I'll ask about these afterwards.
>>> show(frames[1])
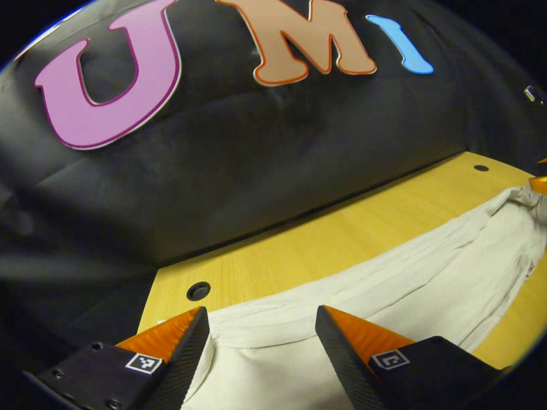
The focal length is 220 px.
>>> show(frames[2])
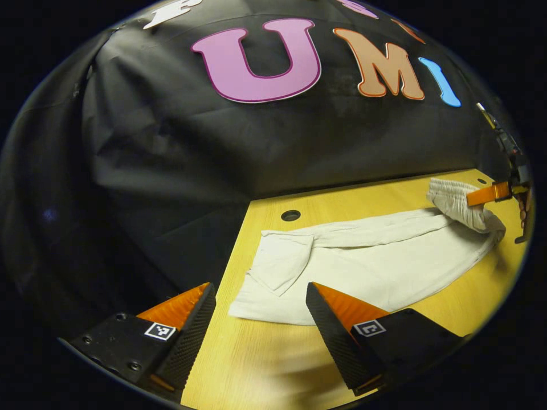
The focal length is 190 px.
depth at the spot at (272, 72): 13 inches
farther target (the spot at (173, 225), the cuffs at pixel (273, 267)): the spot at (173, 225)
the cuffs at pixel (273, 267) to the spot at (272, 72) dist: 20 inches
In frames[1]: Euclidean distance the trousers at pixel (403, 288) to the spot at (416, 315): 2 inches
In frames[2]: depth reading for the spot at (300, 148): 19 inches
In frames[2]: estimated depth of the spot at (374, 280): 9 inches
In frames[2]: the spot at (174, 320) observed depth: 3 inches
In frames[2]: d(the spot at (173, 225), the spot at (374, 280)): 23 inches
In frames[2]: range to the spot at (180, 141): 17 inches
